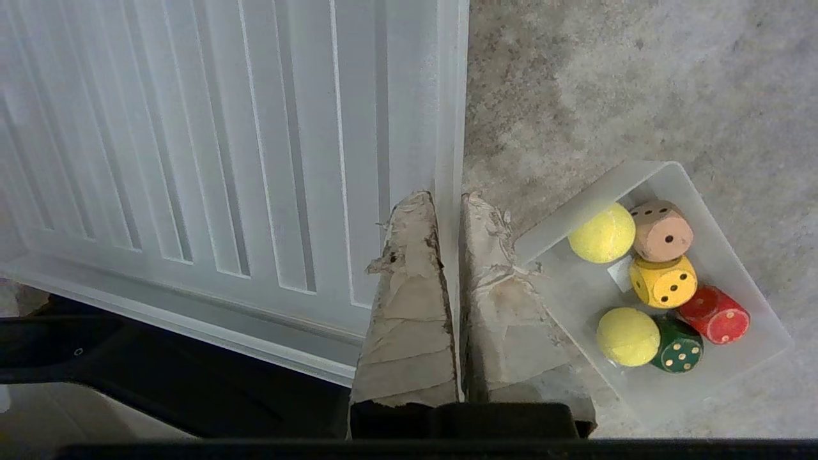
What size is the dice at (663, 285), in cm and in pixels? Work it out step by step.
Real size ≈ 4.9 cm
Edges: (663, 263), (663, 309)
Apparent size = 309 − 263 = 46 px
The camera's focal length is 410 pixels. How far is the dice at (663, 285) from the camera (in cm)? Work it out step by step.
Distance = focal length × real size / apparent size = 410 × 4.9 / 46 = 43.7 cm
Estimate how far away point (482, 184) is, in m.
0.44
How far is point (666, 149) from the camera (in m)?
0.42
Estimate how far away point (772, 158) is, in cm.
42.2
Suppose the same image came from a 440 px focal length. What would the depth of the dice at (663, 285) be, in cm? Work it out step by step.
Distance = focal length × real size / apparent size = 440 × 4.9 / 46 = 46.9 cm
